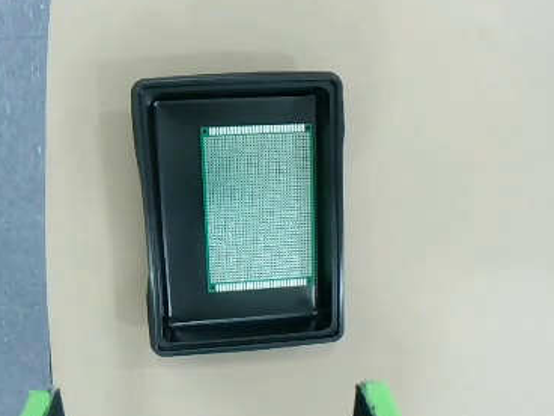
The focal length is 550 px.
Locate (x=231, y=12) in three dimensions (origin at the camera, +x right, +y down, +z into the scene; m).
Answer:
(-0.030, -0.138, 0.366)

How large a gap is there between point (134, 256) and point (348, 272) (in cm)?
16.1

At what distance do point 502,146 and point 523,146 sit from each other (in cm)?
2.3

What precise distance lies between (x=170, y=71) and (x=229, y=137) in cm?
6.2

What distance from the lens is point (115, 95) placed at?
1.179 ft

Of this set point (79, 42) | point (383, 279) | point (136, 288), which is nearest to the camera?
point (79, 42)

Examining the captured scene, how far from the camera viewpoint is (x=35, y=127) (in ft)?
3.800

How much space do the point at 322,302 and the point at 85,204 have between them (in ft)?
0.614

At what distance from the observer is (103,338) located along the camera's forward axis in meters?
0.384

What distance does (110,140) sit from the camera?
36.4 cm

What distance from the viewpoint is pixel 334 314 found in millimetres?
384

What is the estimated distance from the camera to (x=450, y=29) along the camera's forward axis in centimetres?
40.0

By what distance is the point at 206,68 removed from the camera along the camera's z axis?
1.211ft

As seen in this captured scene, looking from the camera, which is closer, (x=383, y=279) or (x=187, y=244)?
(x=187, y=244)

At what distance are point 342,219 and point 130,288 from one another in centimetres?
16.0

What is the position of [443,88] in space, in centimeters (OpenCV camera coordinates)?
(13.1, -9.3, 40.6)

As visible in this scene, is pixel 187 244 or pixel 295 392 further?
pixel 295 392

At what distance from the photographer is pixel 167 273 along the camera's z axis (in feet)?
1.246

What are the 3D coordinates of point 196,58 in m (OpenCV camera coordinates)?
(-0.054, -0.105, 0.366)

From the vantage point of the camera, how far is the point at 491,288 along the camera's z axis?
17.45 inches

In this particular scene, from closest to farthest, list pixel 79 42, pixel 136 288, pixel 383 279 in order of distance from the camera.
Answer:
pixel 79 42, pixel 136 288, pixel 383 279

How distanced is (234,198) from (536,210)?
265 millimetres
